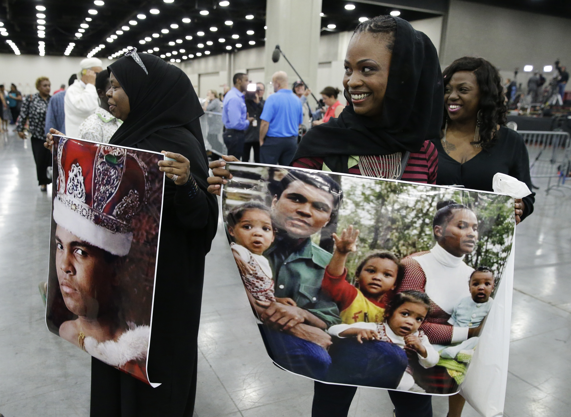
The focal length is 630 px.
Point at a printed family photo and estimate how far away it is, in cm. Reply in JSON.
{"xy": [367, 272], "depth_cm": 215.7}
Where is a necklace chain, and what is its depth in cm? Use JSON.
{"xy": [381, 166], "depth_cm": 237.3}
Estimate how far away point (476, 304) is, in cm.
217.0
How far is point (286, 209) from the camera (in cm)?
217.6
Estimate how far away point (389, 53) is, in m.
2.253
